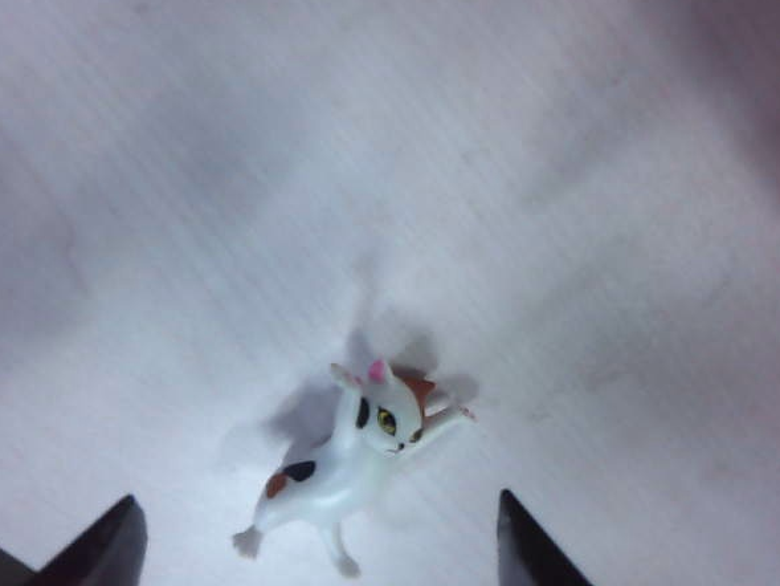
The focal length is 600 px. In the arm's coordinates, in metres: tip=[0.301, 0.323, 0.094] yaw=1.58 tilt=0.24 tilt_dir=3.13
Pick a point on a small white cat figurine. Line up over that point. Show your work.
Small white cat figurine: at (383, 426)
Spot straight below the gripper: (348, 345)
Offset right in the image ≈ 0.009 m
Offset up in the image ≈ -0.011 m
Image right, in the arm's axes = (cos(yaw), sin(yaw)) = (cos(1.58), sin(1.58)) = (-0.009, 1.000)
Image up, in the arm's axes = (-sin(yaw), cos(yaw)) = (-1.000, -0.009)
Move = offset right × image right + offset up × image up = 0.009 × (-0.009, 1.000) + (-0.011) × (-1.000, -0.009) = (0.011, 0.009) m
Goal = tip + move = (0.301, 0.323) + (0.011, 0.009) = (0.312, 0.332) m
Distance to move = √(0.011² + 0.009²) = 0.014 m
Lined up to begin with (within 0.02 m)? 0.014 < 0.02, so yes
